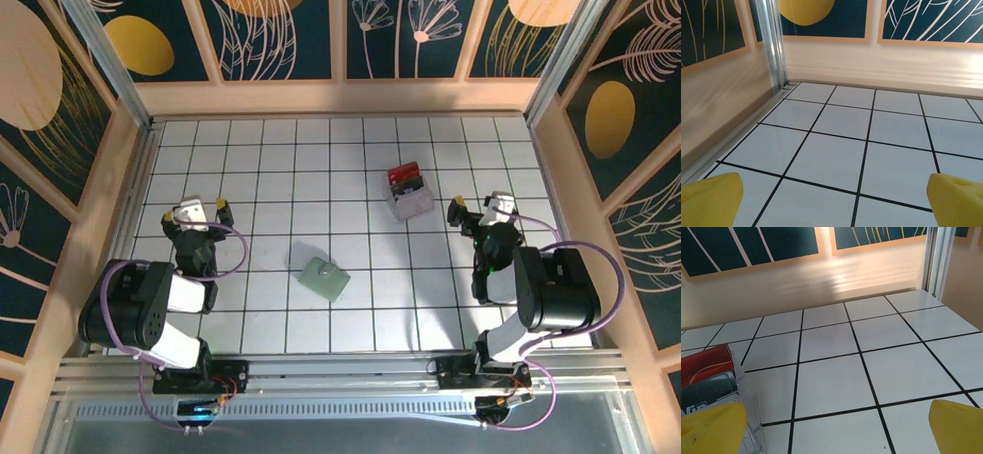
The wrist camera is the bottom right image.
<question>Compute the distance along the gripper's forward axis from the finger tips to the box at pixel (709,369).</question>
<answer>I'd say 4.3 in.</answer>
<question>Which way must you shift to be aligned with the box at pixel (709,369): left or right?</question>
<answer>It's left for the box at pixel (709,369).</answer>
